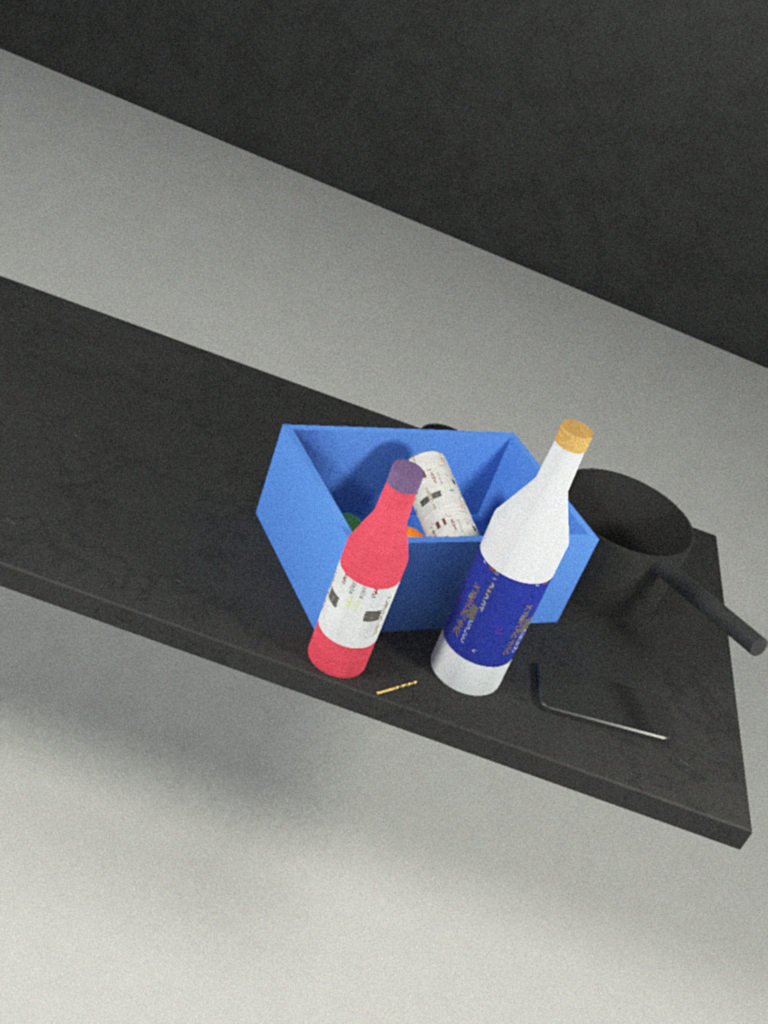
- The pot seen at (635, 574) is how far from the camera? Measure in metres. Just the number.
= 1.37
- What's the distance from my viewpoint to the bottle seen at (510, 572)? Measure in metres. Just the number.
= 1.13
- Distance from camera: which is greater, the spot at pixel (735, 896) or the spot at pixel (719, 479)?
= spot at pixel (719, 479)
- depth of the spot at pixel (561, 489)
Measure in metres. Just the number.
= 1.10
